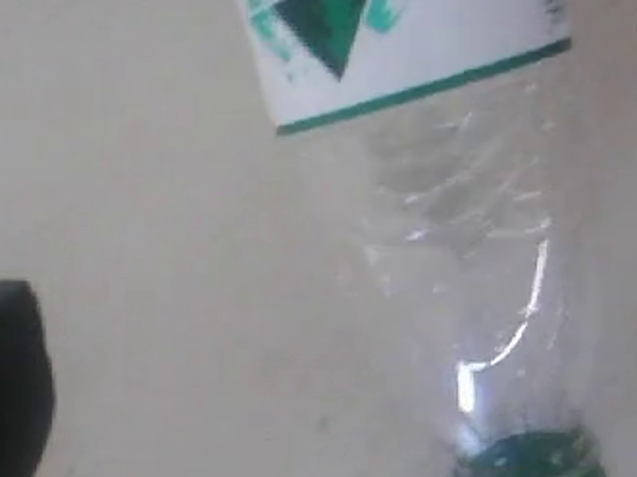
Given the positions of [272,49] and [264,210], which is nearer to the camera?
[272,49]

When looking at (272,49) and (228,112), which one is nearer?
(272,49)

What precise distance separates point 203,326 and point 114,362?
2.3 centimetres

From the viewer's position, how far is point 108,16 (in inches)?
9.05

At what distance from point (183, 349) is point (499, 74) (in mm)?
111

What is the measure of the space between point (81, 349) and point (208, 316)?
0.103 feet

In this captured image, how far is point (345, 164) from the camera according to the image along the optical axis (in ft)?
0.582

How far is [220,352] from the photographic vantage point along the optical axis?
0.238 m

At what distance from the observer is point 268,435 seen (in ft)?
0.786

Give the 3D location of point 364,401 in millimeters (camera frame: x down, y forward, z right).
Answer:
(40, 238, 12)

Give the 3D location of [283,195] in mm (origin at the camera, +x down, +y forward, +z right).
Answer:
(-11, 233, -8)

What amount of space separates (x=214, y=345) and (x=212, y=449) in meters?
0.026

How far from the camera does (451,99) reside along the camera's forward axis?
0.553 feet

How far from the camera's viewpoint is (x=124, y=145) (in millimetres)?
234

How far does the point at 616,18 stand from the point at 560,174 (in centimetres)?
4.1

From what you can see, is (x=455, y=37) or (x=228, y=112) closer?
(x=455, y=37)

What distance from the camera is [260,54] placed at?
0.181 metres

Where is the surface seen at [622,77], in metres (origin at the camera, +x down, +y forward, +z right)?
(-0.039, 0.226, 0.075)

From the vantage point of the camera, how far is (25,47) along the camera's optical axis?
0.232m

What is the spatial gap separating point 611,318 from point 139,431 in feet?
0.391

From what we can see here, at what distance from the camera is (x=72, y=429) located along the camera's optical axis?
0.793 ft
